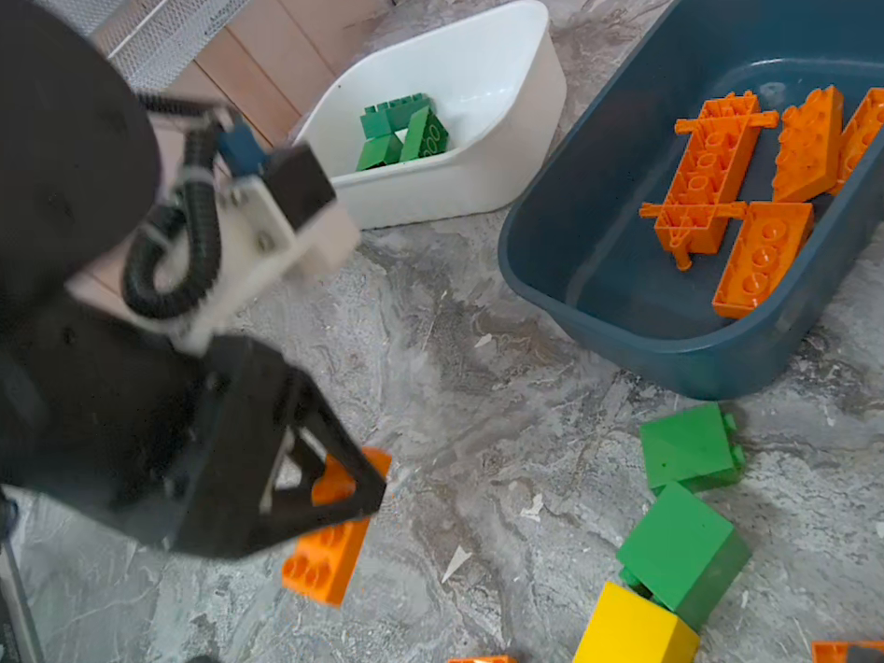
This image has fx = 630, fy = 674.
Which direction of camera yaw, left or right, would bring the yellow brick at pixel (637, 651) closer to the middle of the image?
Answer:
right
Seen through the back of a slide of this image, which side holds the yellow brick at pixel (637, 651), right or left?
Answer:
left
